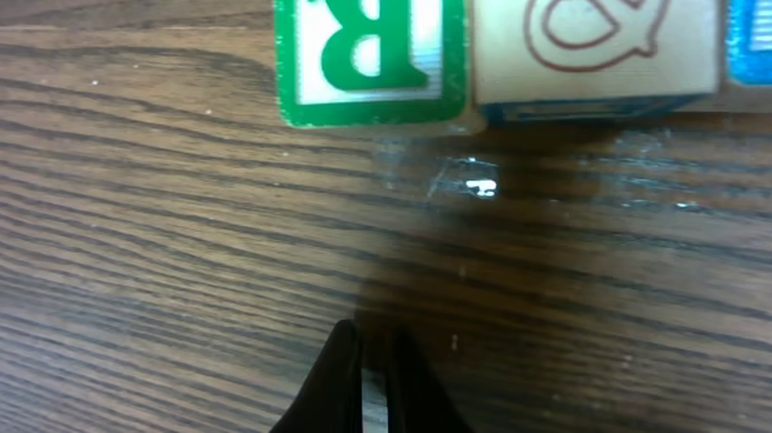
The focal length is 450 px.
Prompt: Is the cream lettered block at (595, 39) inside 40 mm of the manipulator's finger tips?
Response: no

Prompt: what depth is the patterned block at (372, 44) at
I need it in mm. Reply in plain English.
Response: 66 mm, roughly.

Prompt: Estimate the sideways and vertical offset of the patterned block at (372, 44) from the gripper's line of sight. I need it in mm. Reply in plain English.
Response: Shift 2 mm to the left and 62 mm up.

